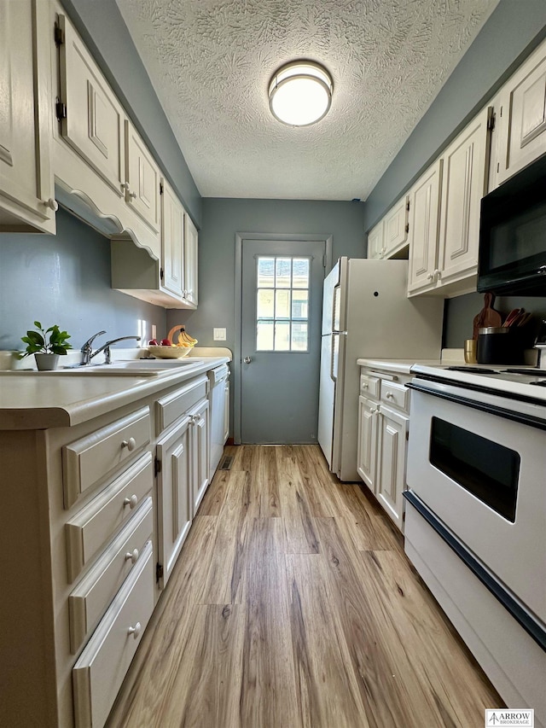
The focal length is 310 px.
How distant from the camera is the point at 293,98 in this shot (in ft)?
5.56

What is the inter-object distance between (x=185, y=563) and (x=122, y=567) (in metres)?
0.75

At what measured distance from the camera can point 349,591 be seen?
1.29 metres

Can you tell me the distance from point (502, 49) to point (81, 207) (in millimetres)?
1876

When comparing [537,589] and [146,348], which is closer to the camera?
[537,589]

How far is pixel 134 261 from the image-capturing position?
193cm

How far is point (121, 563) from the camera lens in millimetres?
792

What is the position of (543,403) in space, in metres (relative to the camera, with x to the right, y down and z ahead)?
(0.63, 0.09, 0.73)

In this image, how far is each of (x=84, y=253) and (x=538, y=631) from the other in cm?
218

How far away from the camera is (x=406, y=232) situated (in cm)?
224

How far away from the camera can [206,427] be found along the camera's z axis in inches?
76.3

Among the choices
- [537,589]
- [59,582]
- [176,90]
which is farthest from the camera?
[176,90]

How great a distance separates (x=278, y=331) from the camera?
10.3 feet

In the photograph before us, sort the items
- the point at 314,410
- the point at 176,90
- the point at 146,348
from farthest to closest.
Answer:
the point at 314,410, the point at 146,348, the point at 176,90

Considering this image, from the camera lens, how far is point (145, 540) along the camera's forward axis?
0.95 m

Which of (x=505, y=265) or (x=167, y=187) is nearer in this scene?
(x=505, y=265)

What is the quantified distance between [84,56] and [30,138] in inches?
21.1

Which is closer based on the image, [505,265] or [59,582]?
[59,582]

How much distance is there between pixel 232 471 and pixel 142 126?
89.3 inches

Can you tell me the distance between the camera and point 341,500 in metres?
2.07

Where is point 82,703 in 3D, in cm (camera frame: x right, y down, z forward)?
(-38, 68, 62)

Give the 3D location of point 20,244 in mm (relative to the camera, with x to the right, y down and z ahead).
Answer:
(-955, -451, 1179)

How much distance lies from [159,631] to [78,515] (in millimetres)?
791
